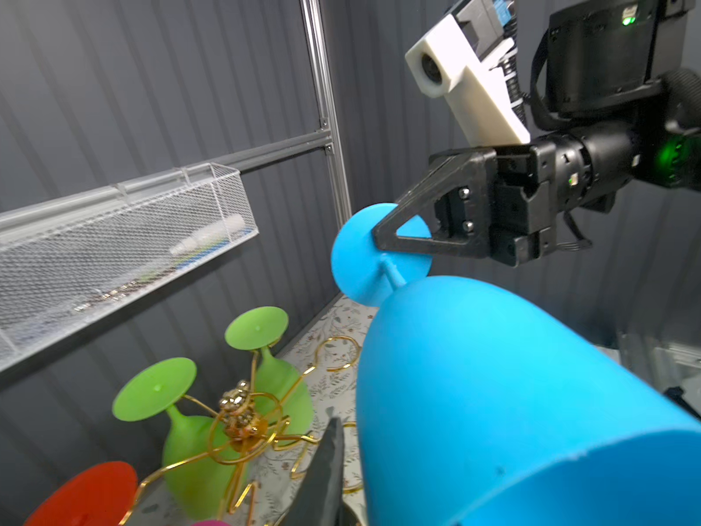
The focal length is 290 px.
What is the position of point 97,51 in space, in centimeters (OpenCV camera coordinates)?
(-35.5, -27.8, 43.5)

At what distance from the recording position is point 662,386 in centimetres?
52.5

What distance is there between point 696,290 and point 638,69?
0.627 metres

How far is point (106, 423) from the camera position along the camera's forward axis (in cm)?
51.7

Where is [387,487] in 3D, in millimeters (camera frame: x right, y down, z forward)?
(8, 47, 65)

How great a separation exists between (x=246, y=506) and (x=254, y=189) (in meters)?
0.563

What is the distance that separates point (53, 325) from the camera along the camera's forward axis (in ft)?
1.183

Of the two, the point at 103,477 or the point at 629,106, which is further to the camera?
the point at 103,477

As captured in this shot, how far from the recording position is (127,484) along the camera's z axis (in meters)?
0.240

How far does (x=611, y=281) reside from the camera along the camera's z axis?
2.002 feet

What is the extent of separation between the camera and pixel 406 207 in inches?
7.51

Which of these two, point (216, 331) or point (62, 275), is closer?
point (62, 275)

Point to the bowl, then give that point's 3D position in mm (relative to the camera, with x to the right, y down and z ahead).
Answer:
[514,387], at (35, 25, 61)

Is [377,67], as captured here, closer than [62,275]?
No

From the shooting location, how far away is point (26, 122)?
39.5 centimetres

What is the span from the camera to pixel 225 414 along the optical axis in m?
0.271

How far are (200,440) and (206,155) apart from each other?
1.514 ft

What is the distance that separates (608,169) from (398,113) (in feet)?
1.932
